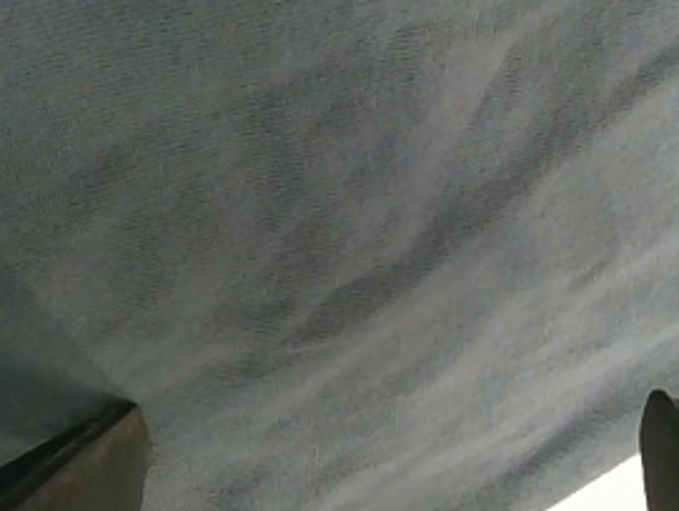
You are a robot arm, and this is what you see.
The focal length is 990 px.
Can you tell me whether the spot at (522,134) or the spot at (637,482) is closer to the camera? Answer in JSON. -> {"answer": "spot at (522,134)"}
Can you tell how far the spot at (81,324) is from the camera? Give it in inches. Answer in JSON. -> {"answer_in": 5.4}
Work out how far the spot at (26,286) is from the spot at (522,134). Give it in inches. Answer in JSON. -> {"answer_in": 2.9}
Is the spot at (657,16) nearer than 2.7 inches to the camera or not? Answer in JSON. -> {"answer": false}
Is it more than 9 inches from the camera to the spot at (26,286)? Answer in JSON. -> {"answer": false}
